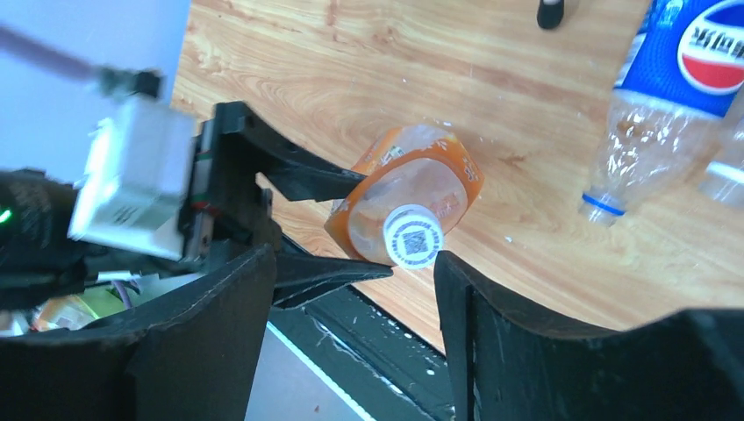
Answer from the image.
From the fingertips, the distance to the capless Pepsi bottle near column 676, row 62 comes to 0.239 meters.
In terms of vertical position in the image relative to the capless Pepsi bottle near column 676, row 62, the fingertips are further down.
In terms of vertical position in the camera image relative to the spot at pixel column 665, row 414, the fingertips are further up.
